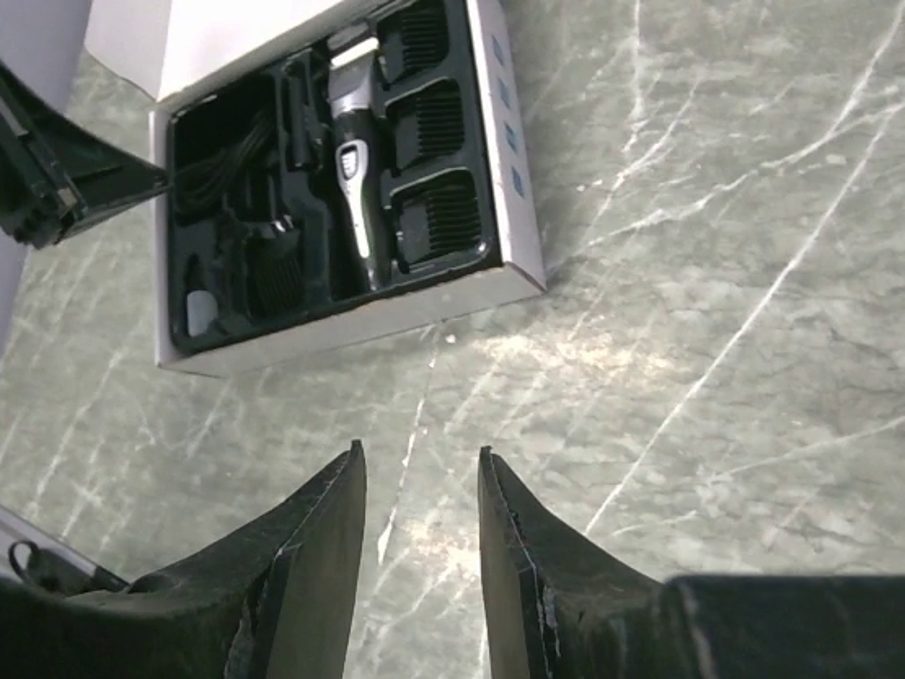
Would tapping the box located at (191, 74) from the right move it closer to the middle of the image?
no
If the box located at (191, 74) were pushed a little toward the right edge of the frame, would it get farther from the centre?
no
